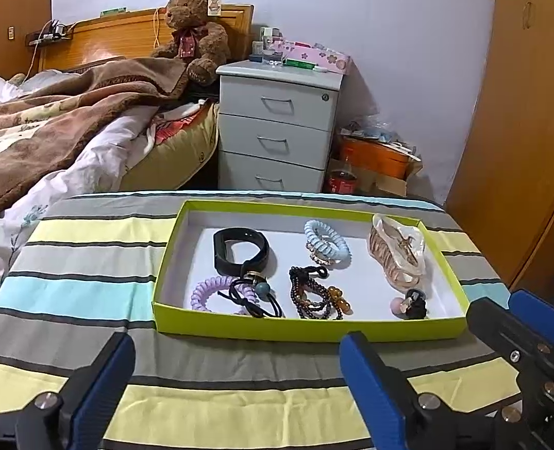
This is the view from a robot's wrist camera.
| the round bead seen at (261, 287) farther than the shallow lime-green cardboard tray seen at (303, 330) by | 0.039 metres. |
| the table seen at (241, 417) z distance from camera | 0.180 metres. |
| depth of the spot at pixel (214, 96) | 1.067 metres. |
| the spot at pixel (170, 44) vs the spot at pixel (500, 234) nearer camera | The spot at pixel (500, 234). |
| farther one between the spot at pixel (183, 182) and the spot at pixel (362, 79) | The spot at pixel (362, 79). |
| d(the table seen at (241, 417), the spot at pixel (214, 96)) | 1.086 metres. |
